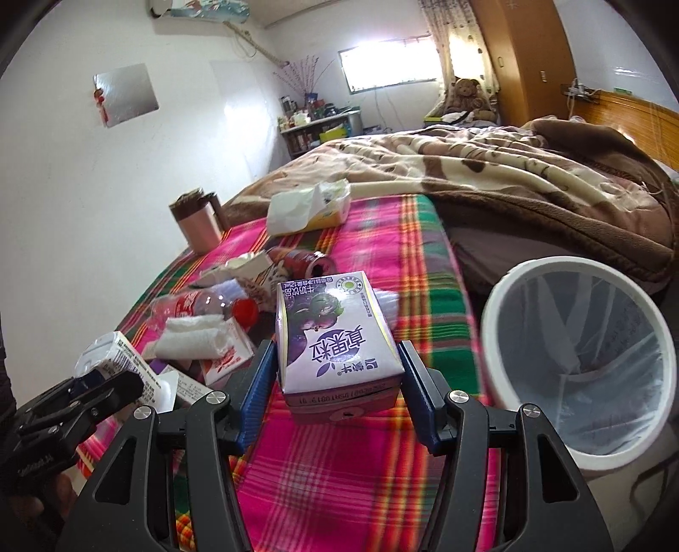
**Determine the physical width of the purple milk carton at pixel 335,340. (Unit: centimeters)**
5.0 centimeters.

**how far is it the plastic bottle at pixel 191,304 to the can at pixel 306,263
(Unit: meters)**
0.135 meters.

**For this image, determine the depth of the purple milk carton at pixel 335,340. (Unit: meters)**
0.110 meters.

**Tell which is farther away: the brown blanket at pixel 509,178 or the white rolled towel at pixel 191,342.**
The brown blanket.

